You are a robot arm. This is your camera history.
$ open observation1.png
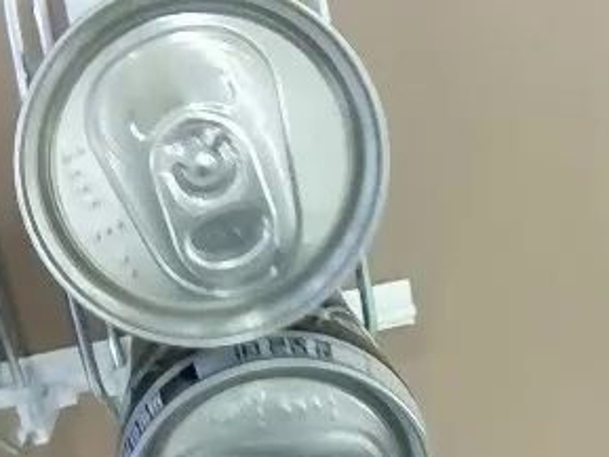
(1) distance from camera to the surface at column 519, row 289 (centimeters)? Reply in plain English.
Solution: 28.2 cm or so.
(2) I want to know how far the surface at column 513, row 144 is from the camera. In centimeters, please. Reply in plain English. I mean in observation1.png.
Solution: Estimated at 27.1 cm.
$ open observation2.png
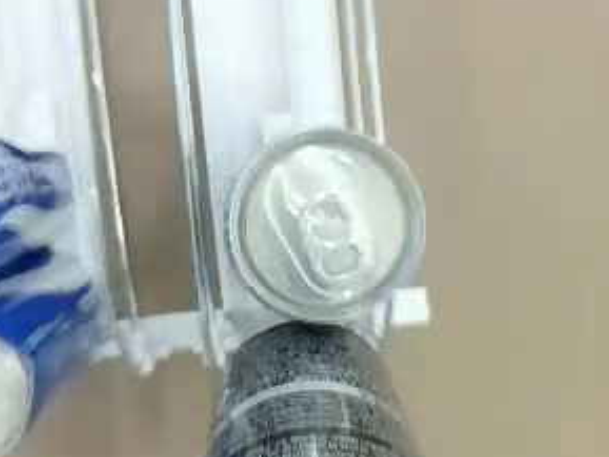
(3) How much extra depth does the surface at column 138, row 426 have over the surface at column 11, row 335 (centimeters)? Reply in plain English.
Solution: The surface at column 138, row 426 is 14.1 cm farther back.
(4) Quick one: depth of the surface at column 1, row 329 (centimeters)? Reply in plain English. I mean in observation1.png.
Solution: Around 24.8 cm.
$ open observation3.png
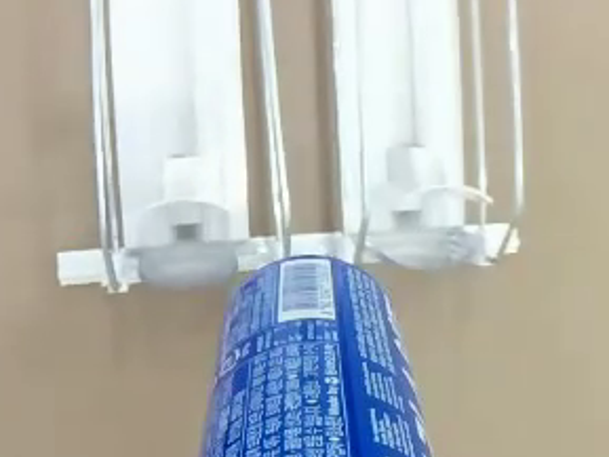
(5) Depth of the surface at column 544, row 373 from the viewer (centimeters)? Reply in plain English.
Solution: Looks like 43.3 cm.
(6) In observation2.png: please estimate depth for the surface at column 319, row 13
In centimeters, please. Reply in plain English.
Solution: Maybe 34.5 cm.
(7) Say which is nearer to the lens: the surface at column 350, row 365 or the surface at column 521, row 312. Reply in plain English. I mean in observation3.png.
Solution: Should be the surface at column 350, row 365.
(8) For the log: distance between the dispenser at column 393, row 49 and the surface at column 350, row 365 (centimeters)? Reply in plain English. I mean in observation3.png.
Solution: Roughly 27.4 cm.
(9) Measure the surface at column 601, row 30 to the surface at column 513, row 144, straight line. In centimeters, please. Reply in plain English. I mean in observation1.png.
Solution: About 5.7 cm apart.
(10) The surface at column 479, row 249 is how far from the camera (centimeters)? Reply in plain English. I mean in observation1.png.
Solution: It's about 27.7 cm away.
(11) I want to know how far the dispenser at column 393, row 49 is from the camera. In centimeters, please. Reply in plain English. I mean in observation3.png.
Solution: Close to 39.7 cm.
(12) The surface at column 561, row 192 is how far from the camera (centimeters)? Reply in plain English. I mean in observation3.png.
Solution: I'd estimate 42.5 cm.
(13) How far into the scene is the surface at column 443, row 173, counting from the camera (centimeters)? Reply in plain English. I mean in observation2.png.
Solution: The surface at column 443, row 173 sits about 36.3 cm away.
